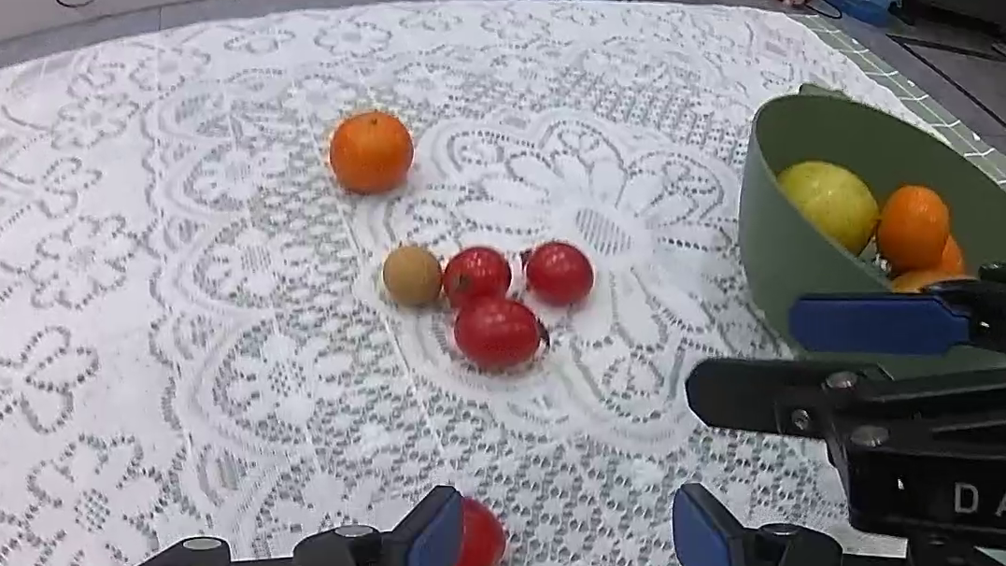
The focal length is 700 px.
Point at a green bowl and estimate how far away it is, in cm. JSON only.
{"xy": [788, 257], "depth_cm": 29.4}
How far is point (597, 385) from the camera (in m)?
0.30
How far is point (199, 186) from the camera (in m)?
0.33
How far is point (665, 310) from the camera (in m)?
0.34
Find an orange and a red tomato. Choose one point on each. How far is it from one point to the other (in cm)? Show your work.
Orange: at (374, 143), depth ≈ 33.2 cm
Red tomato: at (560, 274), depth ≈ 31.4 cm
Difference across the image ≈ 11.7 cm
Depth difference = 33.2 - 31.4 = 1.8 cm
Distance = sqrt(difference across the image^2 + depth difference^2) = sqrt(11.7^2 + 1.8^2) = 11.8 cm
